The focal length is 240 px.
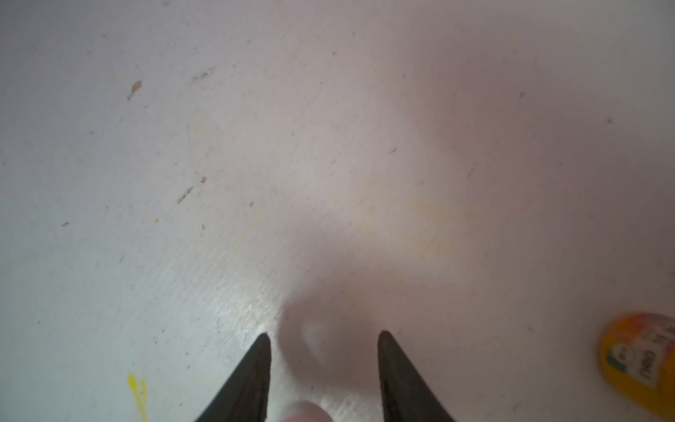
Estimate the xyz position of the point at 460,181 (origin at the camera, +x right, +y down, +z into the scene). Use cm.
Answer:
(5.8, -1.2, 10.2)

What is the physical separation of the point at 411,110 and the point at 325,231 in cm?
6.3

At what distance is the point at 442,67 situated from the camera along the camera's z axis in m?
0.105

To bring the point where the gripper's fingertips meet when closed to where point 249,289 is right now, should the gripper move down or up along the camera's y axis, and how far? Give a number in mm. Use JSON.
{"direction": "up", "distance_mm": 17}

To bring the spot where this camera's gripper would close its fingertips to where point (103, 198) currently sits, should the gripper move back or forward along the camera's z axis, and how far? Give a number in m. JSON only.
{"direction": "forward", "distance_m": 0.020}

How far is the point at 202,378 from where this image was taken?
0.354 feet

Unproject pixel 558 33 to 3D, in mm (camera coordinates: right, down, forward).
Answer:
(100, -71, 101)

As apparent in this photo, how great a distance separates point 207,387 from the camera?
10.8cm

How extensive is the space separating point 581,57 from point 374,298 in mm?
130

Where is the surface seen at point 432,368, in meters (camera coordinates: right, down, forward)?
(0.045, 0.062, 0.100)

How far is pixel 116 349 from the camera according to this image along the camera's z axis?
0.112m

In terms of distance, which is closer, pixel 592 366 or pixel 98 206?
pixel 592 366

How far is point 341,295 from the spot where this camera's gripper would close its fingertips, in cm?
1.9

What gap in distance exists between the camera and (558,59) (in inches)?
3.97

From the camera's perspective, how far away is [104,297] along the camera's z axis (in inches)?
4.46

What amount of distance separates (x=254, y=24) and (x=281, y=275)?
4.36 inches

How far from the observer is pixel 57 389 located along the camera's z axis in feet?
0.374

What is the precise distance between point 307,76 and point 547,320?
14.2cm

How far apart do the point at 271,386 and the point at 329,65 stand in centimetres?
13.8

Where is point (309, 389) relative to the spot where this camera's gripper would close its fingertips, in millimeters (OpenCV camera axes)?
(-8, 23, 9)

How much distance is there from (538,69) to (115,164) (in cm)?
19.8

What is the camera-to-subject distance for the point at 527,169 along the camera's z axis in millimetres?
100

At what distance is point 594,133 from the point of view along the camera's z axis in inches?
3.87
